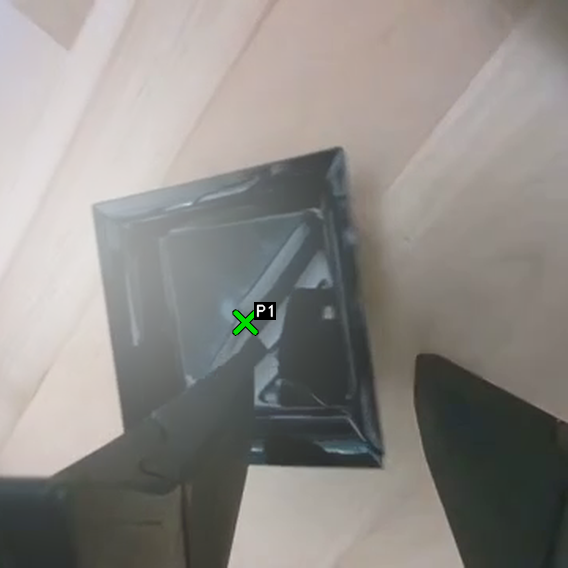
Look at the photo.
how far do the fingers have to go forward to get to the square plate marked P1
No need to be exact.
around 1 cm

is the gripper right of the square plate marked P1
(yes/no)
yes

